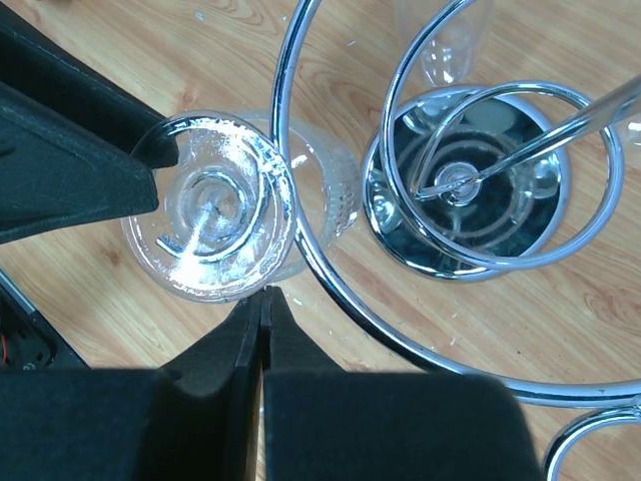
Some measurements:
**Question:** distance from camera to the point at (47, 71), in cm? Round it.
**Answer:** Depth: 12 cm.

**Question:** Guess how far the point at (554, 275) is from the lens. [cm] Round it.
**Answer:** 33 cm.

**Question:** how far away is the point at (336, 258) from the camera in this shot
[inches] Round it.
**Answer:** Approximately 14 in.

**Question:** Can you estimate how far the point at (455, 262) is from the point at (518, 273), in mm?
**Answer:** Roughly 48 mm in a straight line.

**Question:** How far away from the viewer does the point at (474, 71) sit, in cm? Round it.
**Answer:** 33 cm.

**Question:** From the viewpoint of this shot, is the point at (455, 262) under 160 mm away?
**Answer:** No

